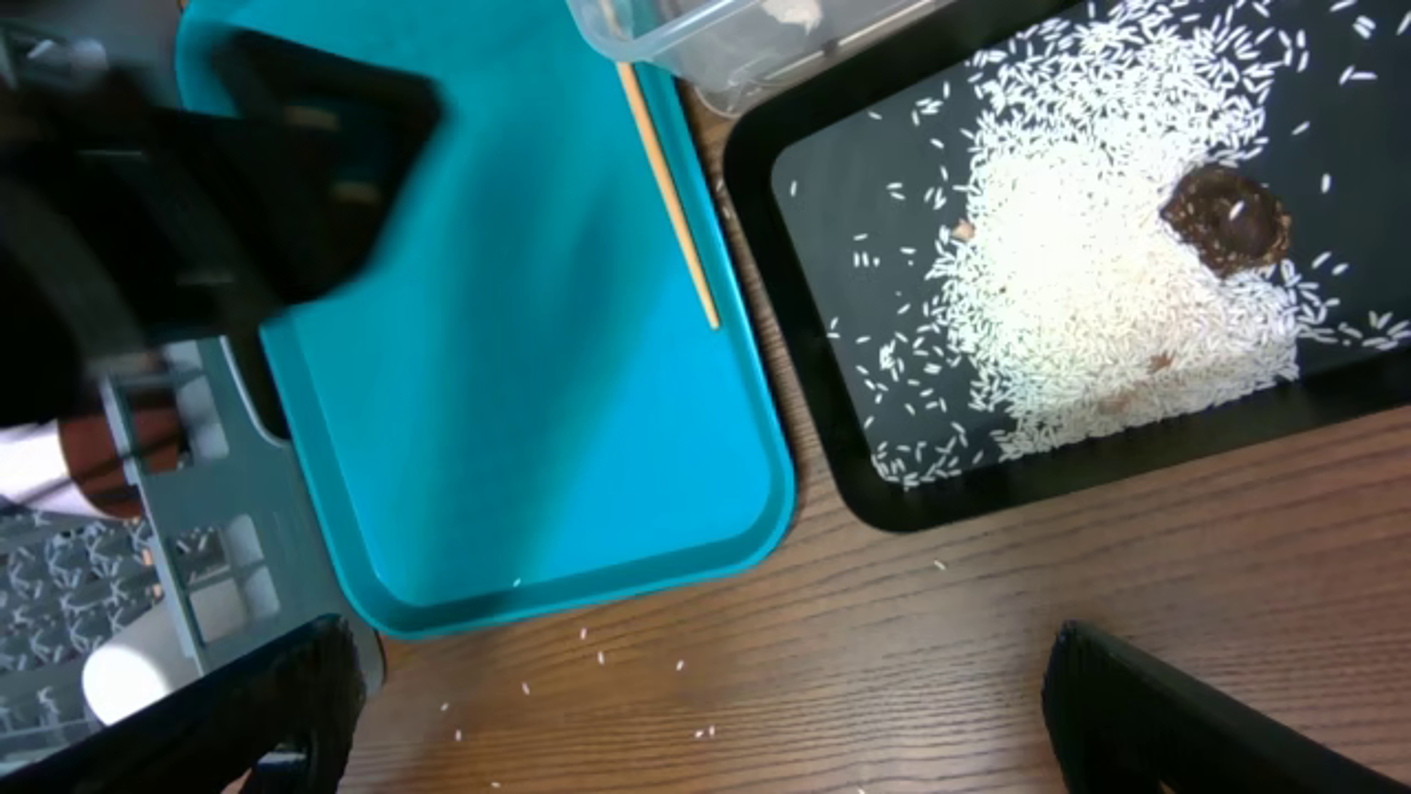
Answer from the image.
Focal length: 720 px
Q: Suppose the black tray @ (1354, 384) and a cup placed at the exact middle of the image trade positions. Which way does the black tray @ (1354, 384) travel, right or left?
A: Left.
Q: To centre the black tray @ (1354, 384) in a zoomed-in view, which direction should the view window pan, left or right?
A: Right.
